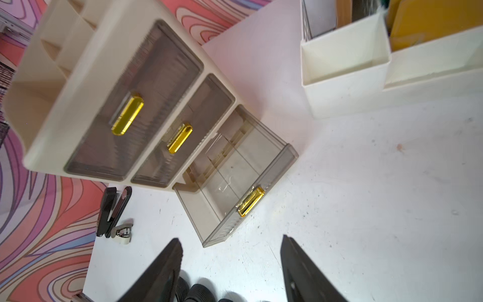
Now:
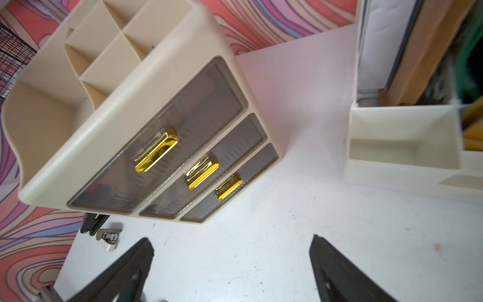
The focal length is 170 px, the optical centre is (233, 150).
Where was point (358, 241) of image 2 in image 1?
[334, 165]
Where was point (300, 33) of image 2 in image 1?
[259, 4]
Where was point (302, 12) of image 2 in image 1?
out of view
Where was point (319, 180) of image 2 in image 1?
[294, 125]
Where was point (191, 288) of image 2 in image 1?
[200, 252]
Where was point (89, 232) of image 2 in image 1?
[104, 235]
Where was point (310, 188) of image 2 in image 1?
[287, 134]
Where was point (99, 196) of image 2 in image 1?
[92, 164]
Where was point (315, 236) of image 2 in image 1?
on the gripper
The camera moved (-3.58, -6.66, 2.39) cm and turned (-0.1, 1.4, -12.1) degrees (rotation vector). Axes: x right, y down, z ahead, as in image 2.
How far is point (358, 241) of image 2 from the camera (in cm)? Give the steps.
Same point in image 1: (334, 165)
Lens distortion: small, but non-square pixels can throw off triangulation
Depth ~ 23.4 cm
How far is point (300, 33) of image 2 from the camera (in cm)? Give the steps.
Same point in image 1: (259, 4)
Lens distortion: small, but non-square pixels can throw off triangulation
Depth ~ 42.8 cm
